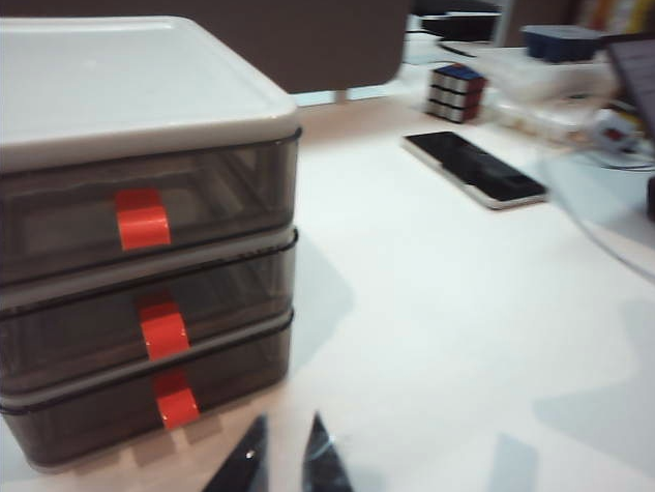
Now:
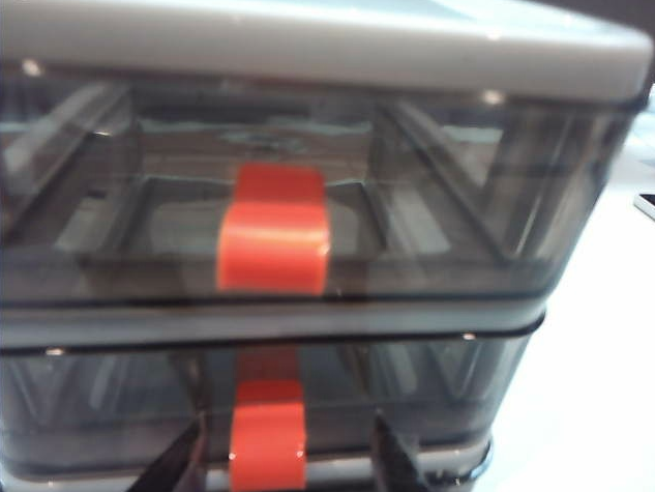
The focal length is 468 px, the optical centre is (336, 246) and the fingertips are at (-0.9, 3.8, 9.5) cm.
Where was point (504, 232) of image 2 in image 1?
[265, 197]
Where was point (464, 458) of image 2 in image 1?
[280, 321]
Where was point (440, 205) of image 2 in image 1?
[234, 185]
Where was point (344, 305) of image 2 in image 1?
[189, 249]
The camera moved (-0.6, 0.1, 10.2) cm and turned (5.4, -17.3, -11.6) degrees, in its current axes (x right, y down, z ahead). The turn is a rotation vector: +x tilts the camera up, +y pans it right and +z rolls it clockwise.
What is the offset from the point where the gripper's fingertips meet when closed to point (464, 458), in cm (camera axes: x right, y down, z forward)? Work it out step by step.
Match in image 1: (280, 321)
Lens distortion: small
With the camera's turn undone = (280, 321) rotated by (-5.4, 17.3, 11.6) degrees = (403, 369)
Parallax in y = 369 - 458 = -89 px
Pixels from centre = 369 - 246 = 123 px
Depth = (focal length · move down - pixels from centre · move ahead) / parallax = (468 · 0.1 - 123 · 10.2) / (-89) = (46.8 - 1254.6) / (-89) = -1207.8 / (-89) = 13.6 cm
Right of the camera = (x - centre x) · depth / focal length = (464 - 336) · 13.6 / 468 = 3.7 cm
Down from the camera = (y - centre y) · depth / focal length = (458 - 246) · 13.6 / 468 = 6.2 cm
Offset = (right, down, depth) - fingertips = (3.7, 6.2, 13.6) - (-0.9, 3.8, 9.5) = (4.6, 2.4, 4.1) cm
Would the fingertips close on that exact spot? no
